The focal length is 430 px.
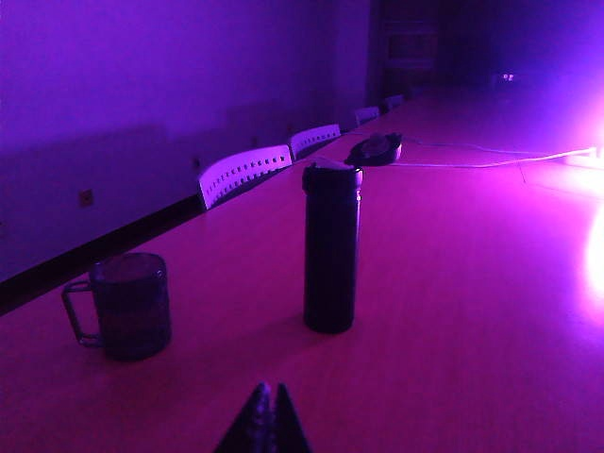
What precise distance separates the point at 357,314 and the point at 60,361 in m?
0.35

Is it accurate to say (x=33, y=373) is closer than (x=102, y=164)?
Yes

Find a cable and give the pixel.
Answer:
(491, 164)

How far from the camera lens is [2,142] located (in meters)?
2.01

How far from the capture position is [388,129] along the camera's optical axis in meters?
2.12

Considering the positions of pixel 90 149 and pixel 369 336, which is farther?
pixel 90 149

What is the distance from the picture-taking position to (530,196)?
42.85 inches

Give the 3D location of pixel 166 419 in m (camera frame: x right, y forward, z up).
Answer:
(-0.130, 0.399, -0.180)

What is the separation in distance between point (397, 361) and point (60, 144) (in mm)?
2366

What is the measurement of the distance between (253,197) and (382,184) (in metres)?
0.37

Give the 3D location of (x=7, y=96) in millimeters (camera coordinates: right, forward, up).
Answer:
(-1405, 2008, 601)

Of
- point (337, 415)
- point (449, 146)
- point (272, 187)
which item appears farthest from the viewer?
point (449, 146)

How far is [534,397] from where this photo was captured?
0.43 m

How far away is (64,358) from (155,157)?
266.3 centimetres

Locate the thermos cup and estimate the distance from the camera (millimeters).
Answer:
(330, 249), 492 millimeters

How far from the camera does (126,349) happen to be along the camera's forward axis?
0.47 metres

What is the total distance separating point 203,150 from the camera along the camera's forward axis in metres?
3.43

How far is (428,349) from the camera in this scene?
503 mm

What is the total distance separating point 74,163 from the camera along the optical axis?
237.7 cm
